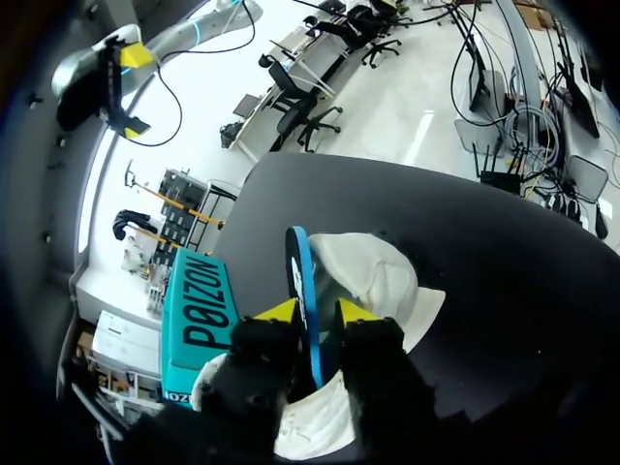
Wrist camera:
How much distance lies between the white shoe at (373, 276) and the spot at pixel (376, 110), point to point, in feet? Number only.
6.5
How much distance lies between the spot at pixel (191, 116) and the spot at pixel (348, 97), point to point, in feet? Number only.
7.4
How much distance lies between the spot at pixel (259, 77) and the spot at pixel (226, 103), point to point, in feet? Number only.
2.2
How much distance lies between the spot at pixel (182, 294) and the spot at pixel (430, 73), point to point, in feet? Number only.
7.5
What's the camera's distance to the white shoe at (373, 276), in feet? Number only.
0.4
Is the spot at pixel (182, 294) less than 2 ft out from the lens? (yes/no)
Yes
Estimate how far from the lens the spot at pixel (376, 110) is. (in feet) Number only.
5.4
